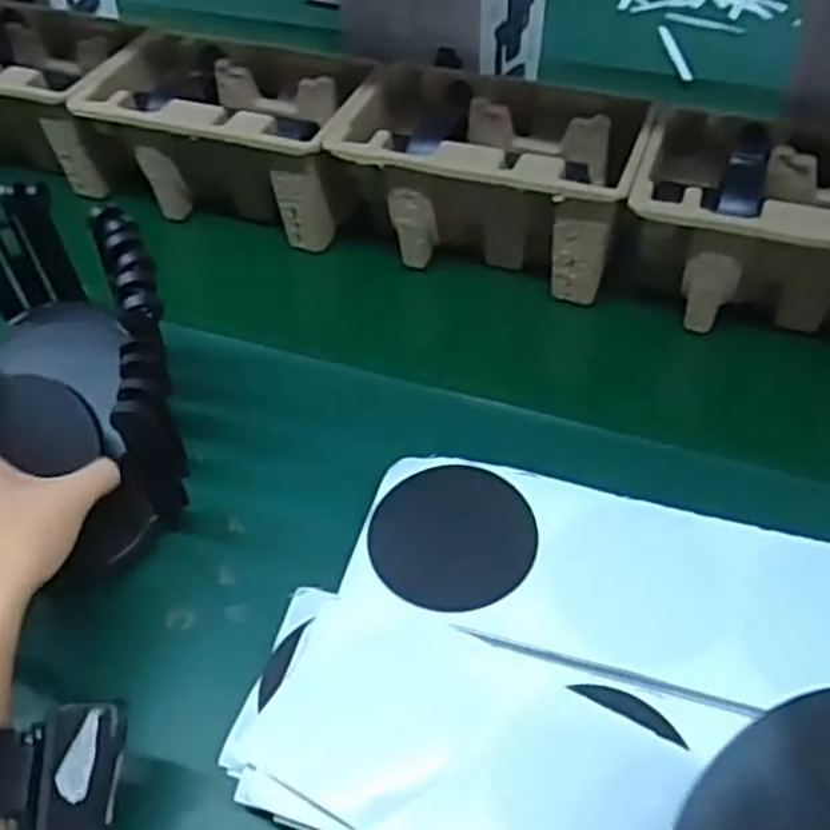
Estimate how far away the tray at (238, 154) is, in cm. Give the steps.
Opposite edges: (68, 109), (322, 148)
Actual span: about 22.2 cm
Apparent span = sqrt((322 - 68)^2 + (148 - 109)^2) = 257 px
Focal length: about 820 px
Distance = focal length * actual span / apparent span = 820 * 22.2 / 257 = 70.8 cm
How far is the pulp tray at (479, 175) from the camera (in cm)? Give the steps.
Opposite edges: (324, 137), (623, 204)
Actual span: about 24.6 cm
Apparent span = sqrt((623 - 324)^2 + (204 - 137)^2) = 306 px
Distance = focal length * actual span / apparent span = 820 * 24.6 / 306 = 65.9 cm
